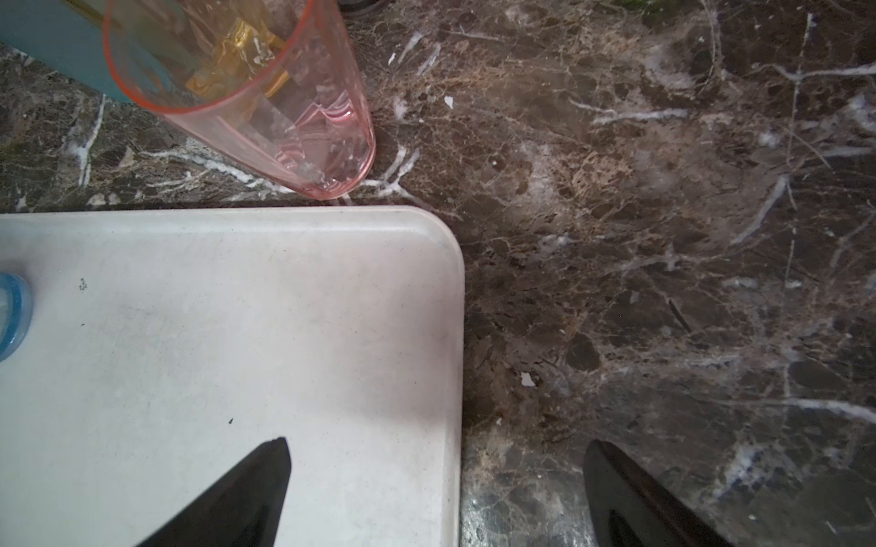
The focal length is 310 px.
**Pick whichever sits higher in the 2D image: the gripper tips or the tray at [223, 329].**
the tray at [223, 329]

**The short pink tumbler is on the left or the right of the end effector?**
left

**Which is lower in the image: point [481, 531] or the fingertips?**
point [481, 531]

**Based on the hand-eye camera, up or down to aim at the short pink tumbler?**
up

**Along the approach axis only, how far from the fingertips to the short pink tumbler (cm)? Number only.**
11.1

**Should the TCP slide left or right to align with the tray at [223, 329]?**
left

